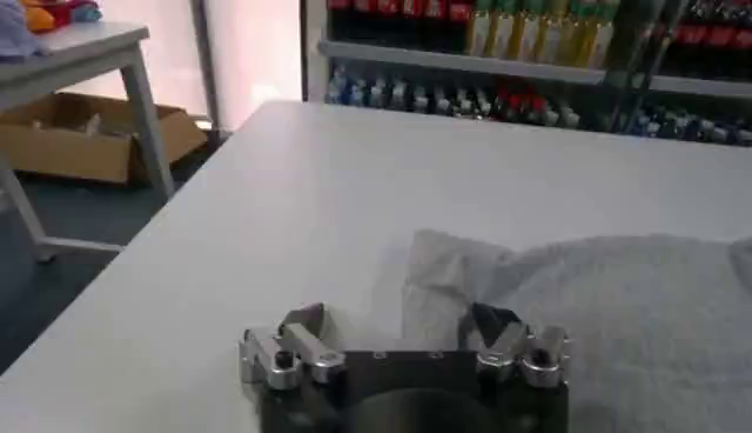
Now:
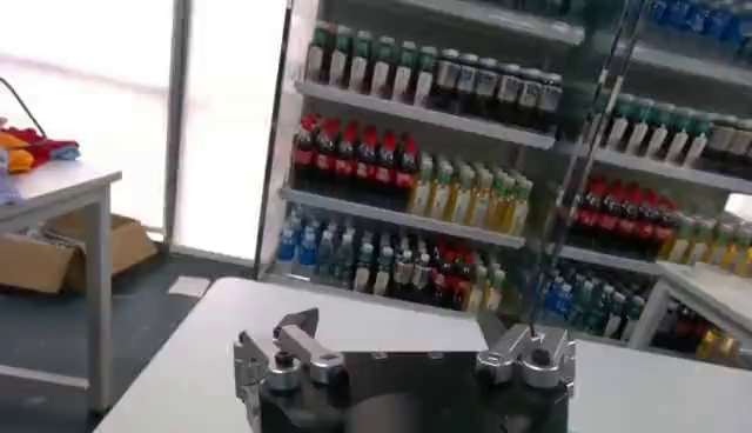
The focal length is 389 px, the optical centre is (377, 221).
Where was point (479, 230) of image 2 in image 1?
[550, 66]
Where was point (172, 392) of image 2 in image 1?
[231, 192]
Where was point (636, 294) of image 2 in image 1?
[742, 129]
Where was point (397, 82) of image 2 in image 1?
out of view
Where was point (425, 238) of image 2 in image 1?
[485, 87]
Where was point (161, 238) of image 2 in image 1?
[209, 126]
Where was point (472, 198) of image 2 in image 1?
[542, 26]
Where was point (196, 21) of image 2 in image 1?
out of view
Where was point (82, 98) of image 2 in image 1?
out of view
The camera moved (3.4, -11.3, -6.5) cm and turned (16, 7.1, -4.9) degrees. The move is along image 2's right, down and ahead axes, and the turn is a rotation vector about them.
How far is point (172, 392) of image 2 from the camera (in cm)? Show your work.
In image 1: (231, 192)
Lens distortion: small
Corrected for the turn = (231, 192) rotated by (-16, -7.1, 4.9) degrees = (169, 288)
Parallax in y = 288 - 392 = -104 px
Pixels from centre = 288 - 221 = 67 px
Depth = (focal length * move down - pixels from centre * move ahead) / parallax = (389 * (-11.3) - 67 * (-6.5)) / (-104) = (-4395.7 - (-435.5)) / (-104) = -3960.2 / (-104) = 38.1 cm
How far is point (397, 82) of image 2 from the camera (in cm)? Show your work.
In image 1: out of view, so can't triangulate
Depth ≈ 127.3 cm
